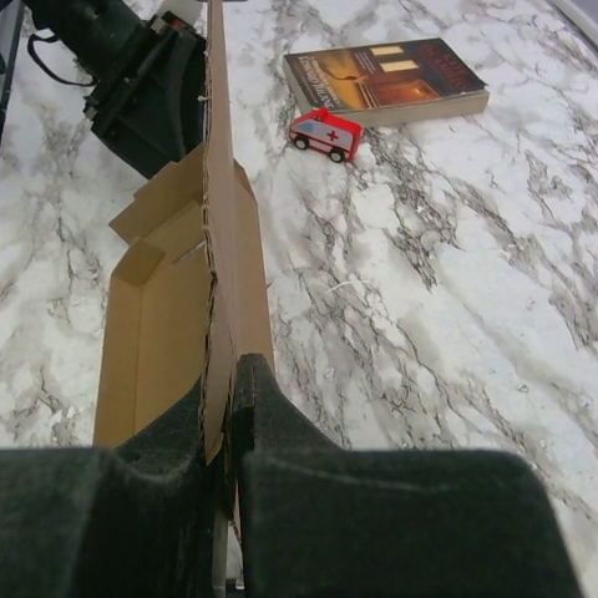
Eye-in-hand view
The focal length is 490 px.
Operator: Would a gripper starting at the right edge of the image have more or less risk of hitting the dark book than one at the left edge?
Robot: more
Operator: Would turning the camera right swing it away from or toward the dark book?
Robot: toward
